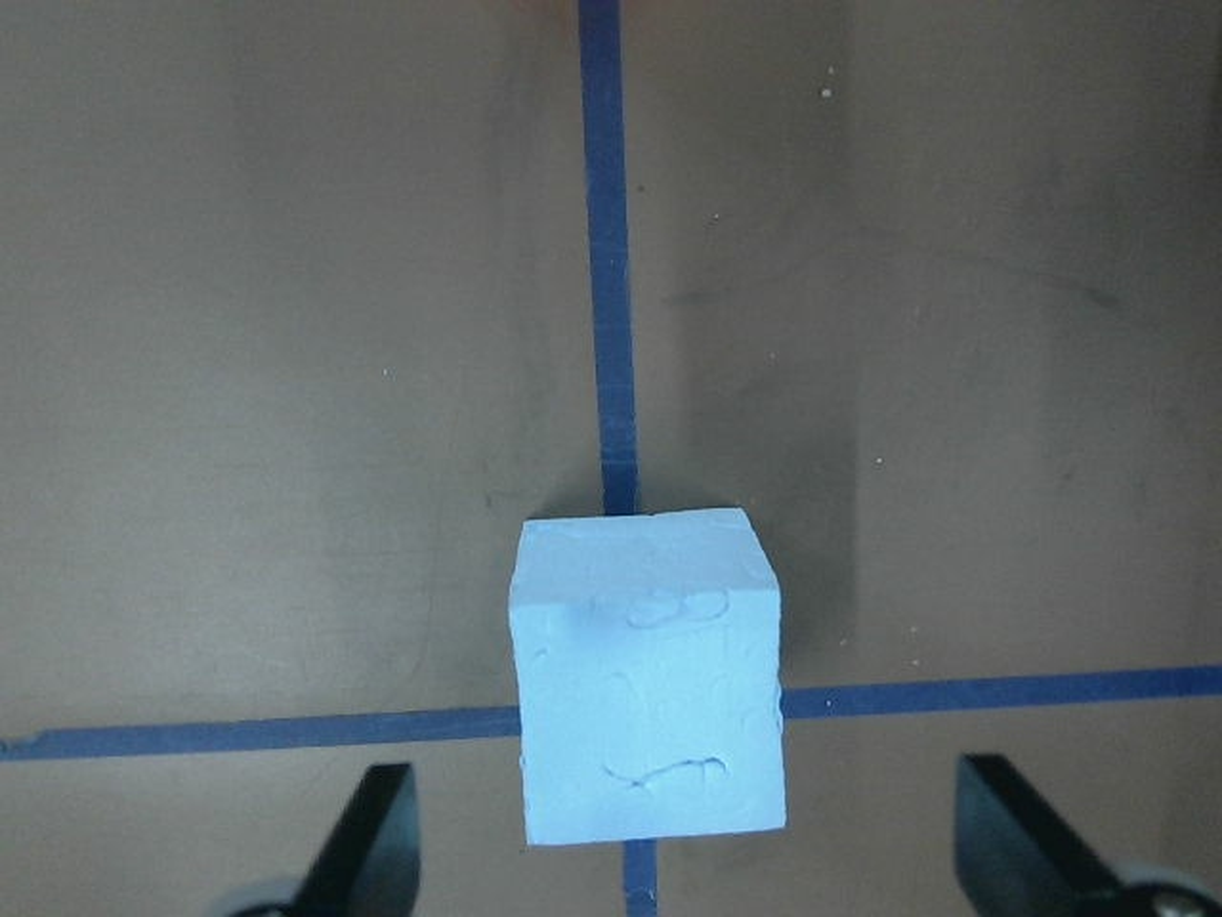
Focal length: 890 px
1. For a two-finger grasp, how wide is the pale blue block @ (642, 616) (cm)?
Around 5.5 centimeters across.
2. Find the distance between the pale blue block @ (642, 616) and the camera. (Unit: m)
Maybe 0.189 meters.
